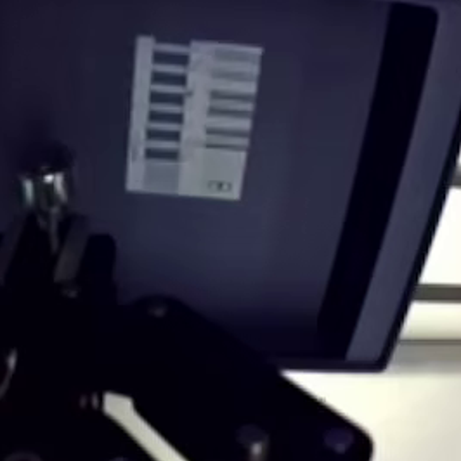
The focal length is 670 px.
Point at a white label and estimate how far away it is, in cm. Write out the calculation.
Location: (196, 78)
Edges: (130, 113), (252, 123)
Size in pixels = sqrt((252 - 130)^2 + (123 - 113)^2) = 122 px
Actual size ≈ 3.6 cm
Depth = focal length * actual size / size in pixels = 670 * 3.6 / 122 = 19.8 cm
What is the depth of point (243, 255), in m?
0.22
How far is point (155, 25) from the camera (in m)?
0.18
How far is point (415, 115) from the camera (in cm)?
17.2
